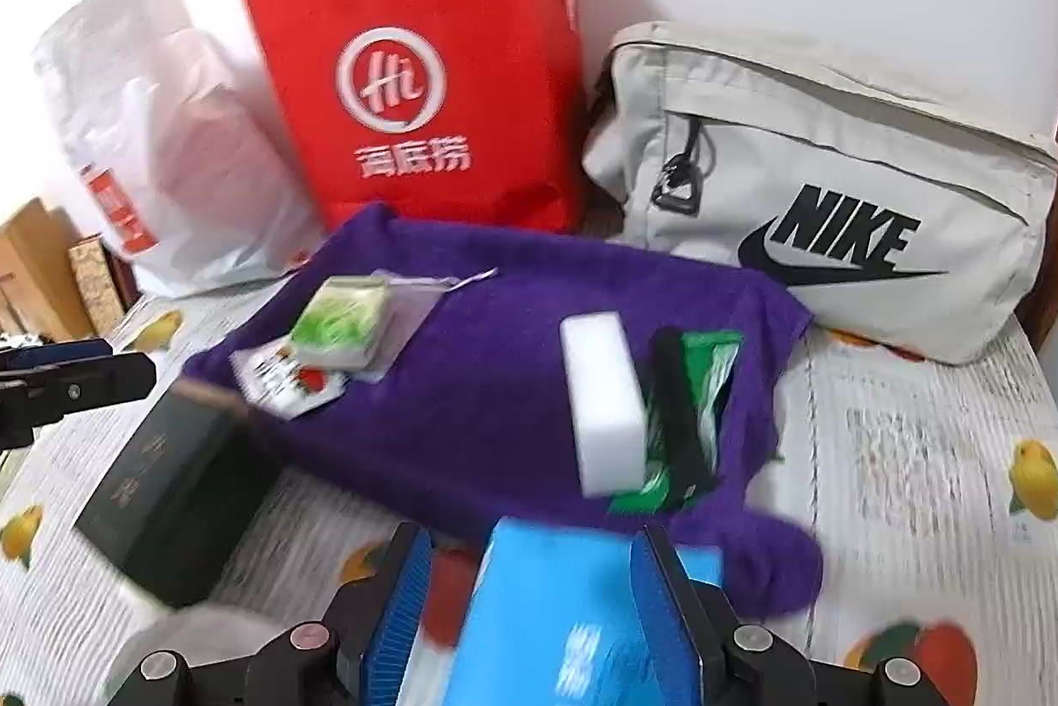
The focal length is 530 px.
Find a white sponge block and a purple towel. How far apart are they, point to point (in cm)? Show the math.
White sponge block: at (602, 379), depth: about 23.8 cm
Purple towel: at (461, 441), depth: about 29.2 cm
Offset in the image plane: about 7.9 cm
Depth offset = 29.2 - 23.8 = 5.4 cm
Straight-line distance = sqrt(offset in the image plane^2 + depth offset^2) = sqrt(7.9^2 + 5.4^2) = 9.6 cm
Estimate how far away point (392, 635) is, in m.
0.084
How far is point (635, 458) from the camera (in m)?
0.234
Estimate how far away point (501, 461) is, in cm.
28.1
